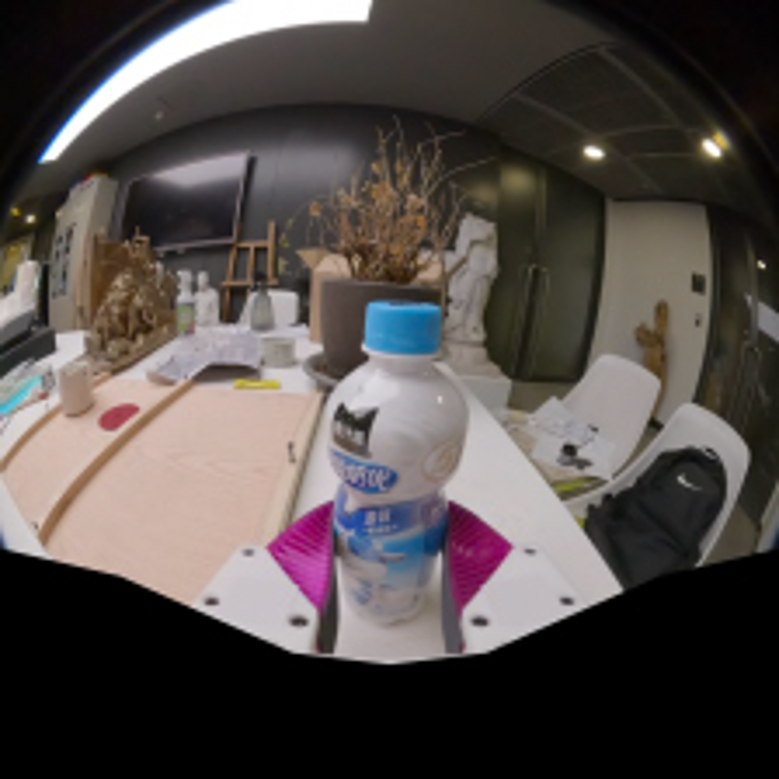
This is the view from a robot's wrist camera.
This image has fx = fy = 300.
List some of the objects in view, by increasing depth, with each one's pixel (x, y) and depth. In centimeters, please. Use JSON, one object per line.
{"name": "wooden board", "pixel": [213, 474], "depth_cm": 28.8}
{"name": "cardboard box", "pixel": [332, 266], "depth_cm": 84.1}
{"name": "white chair", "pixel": [613, 394], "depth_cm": 95.0}
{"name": "white chair", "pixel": [283, 304], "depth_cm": 175.2}
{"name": "black television", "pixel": [196, 203], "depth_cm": 184.7}
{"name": "white statue", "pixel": [474, 259], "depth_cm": 207.5}
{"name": "wooden easel", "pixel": [269, 241], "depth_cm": 216.1}

